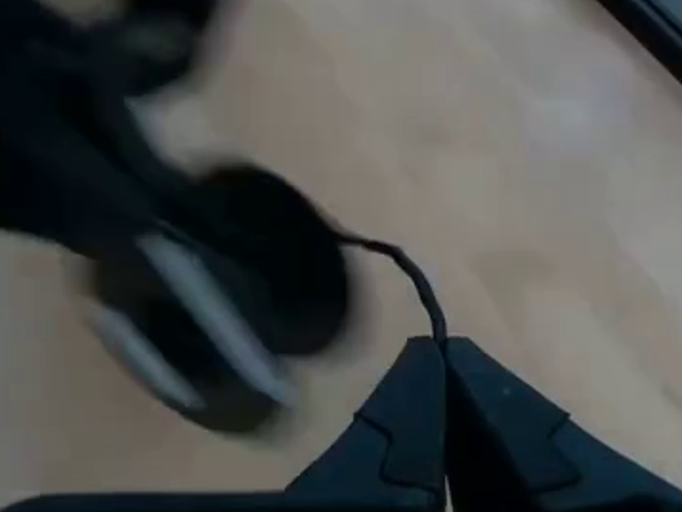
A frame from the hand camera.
Range to the reel @ <243, 293>?
155 millimeters
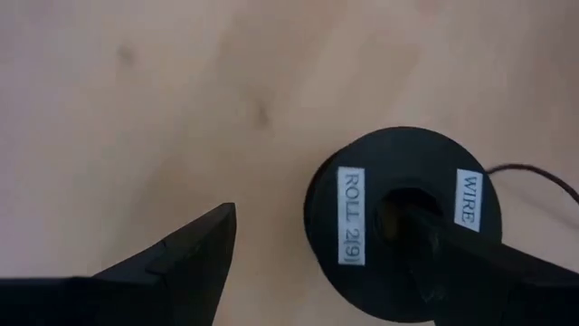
Range to the round black spool @ <398, 163>?
94 millimeters
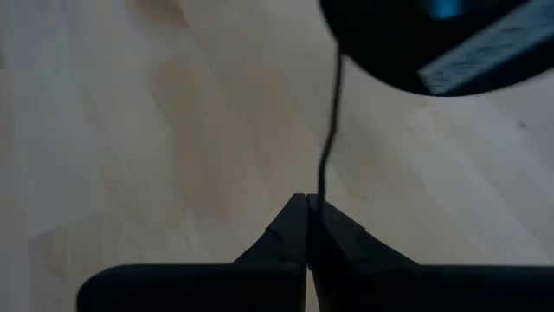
Range to pixel <485, 102>?
202 millimeters
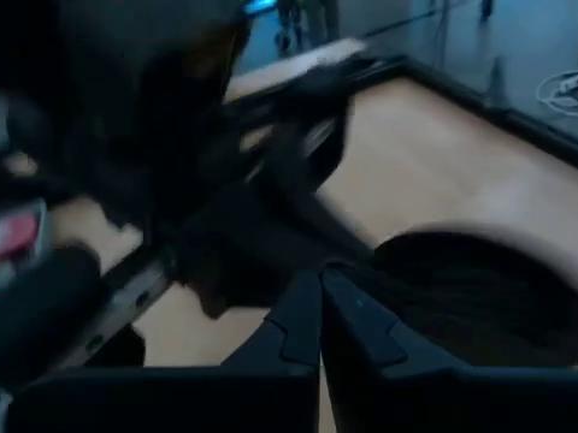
Range to pixel <217, 59>?
138 millimeters
